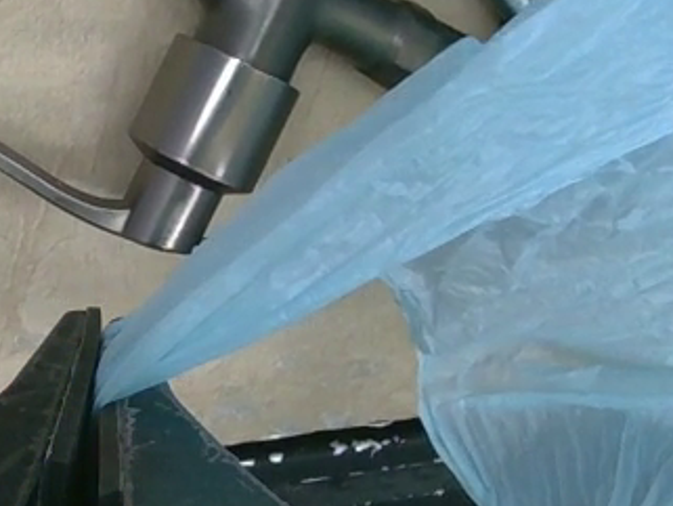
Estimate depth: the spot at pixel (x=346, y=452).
257 millimeters.
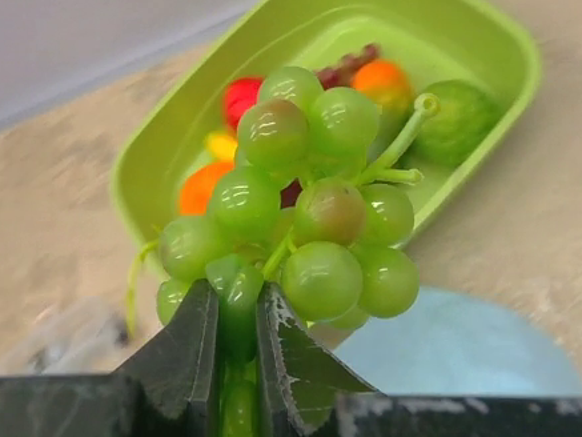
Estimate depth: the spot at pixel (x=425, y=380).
418 millimeters.
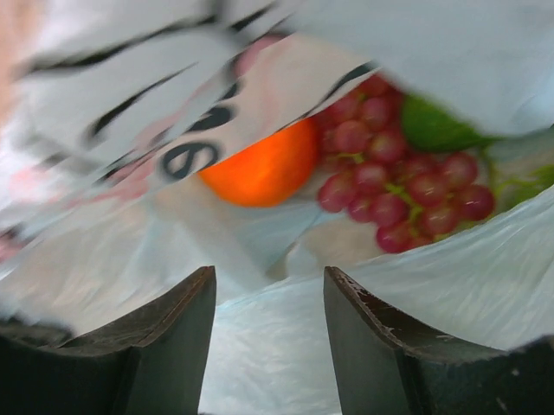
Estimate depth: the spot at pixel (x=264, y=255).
267 millimeters.
